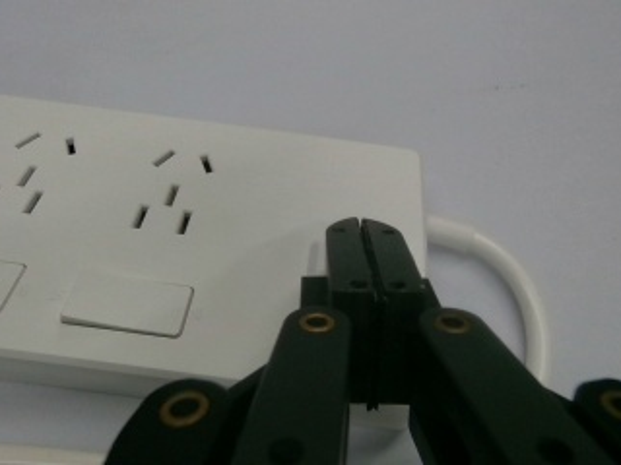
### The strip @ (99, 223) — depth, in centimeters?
11.9cm

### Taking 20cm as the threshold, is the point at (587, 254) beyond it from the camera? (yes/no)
No

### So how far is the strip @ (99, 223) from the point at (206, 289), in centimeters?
3.8cm

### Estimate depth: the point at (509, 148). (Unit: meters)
0.184m

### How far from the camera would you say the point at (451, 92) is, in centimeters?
20.4cm

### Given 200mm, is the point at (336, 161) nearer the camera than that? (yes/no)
Yes

